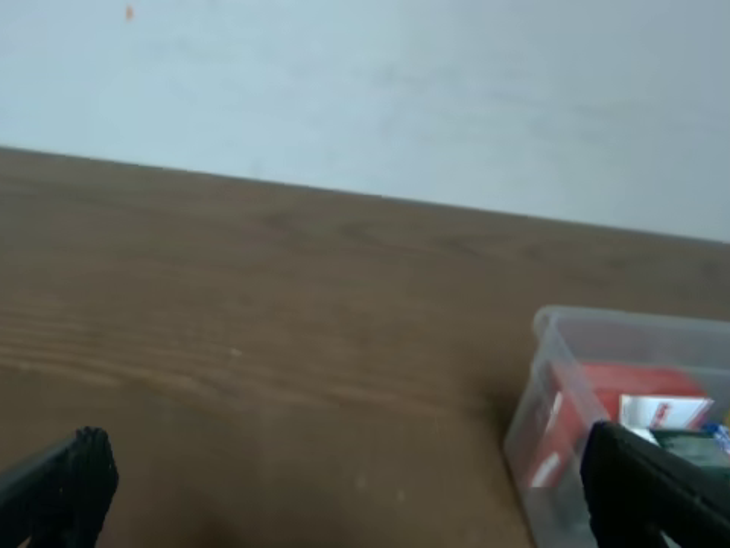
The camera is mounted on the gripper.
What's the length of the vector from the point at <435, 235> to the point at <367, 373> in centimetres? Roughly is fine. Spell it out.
twenty-five centimetres
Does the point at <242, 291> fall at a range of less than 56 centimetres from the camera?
yes
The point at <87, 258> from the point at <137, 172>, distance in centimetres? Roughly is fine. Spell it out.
nineteen centimetres
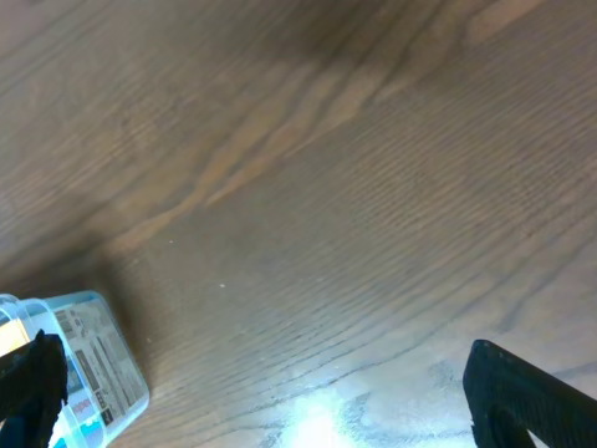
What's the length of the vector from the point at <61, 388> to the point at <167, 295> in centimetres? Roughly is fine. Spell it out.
twenty-four centimetres
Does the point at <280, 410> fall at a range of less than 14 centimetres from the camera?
no
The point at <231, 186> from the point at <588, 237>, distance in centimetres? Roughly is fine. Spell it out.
twenty-four centimetres
